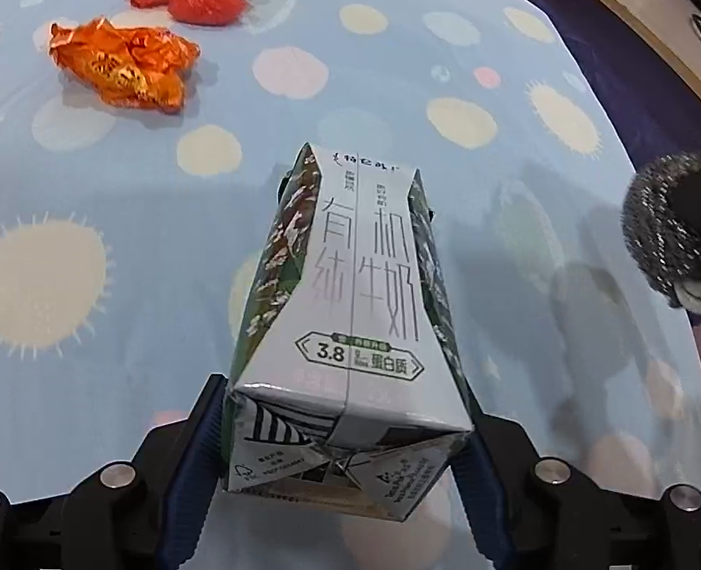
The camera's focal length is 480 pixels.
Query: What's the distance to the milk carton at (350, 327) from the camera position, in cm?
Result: 9.6cm
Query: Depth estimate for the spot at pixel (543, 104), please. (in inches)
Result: 12.0in
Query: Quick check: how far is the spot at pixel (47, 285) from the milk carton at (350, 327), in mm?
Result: 146mm
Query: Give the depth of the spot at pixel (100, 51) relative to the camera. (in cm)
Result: 18.9cm
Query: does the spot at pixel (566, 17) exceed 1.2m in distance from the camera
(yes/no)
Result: No
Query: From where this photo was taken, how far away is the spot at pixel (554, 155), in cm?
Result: 27.9cm
